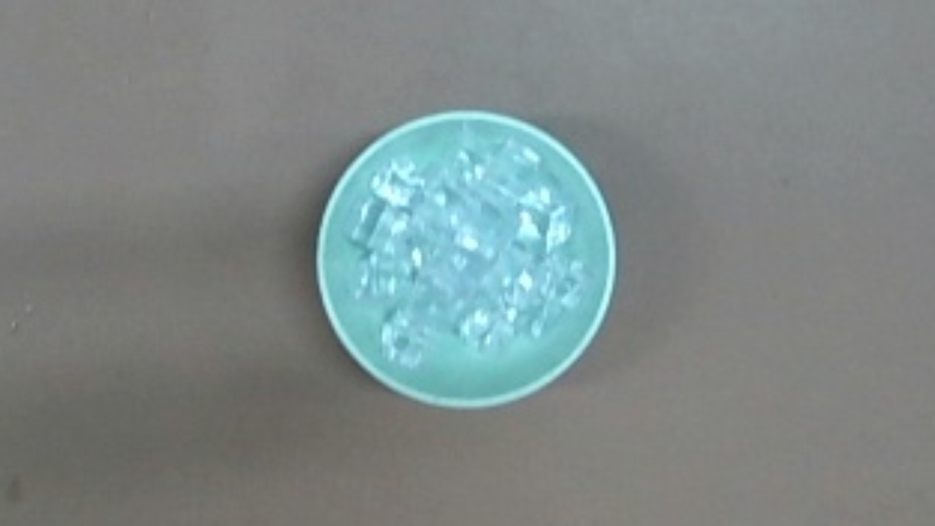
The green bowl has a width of 136 millimeters.
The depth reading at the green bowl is 545 millimeters.
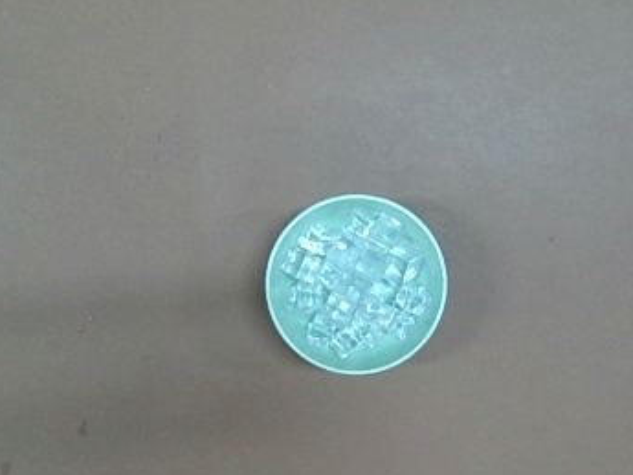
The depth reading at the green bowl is 549 millimeters.
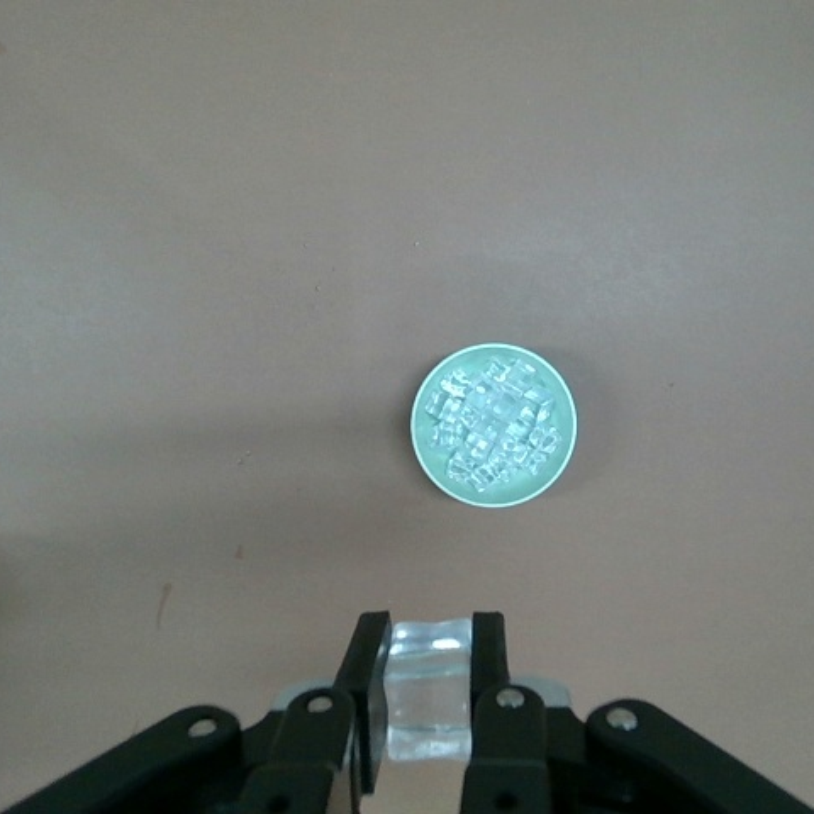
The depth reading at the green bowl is 554 millimeters.
